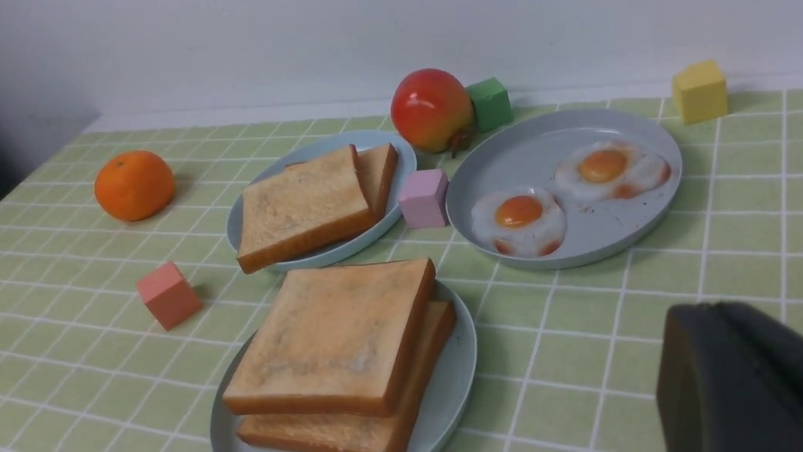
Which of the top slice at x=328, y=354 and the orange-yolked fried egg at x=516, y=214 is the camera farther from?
The orange-yolked fried egg.

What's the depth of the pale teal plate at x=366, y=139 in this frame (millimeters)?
690 mm.

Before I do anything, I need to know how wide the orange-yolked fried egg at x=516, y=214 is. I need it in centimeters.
8 cm.

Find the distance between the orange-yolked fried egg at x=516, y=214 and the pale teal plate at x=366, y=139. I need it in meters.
0.21 m.

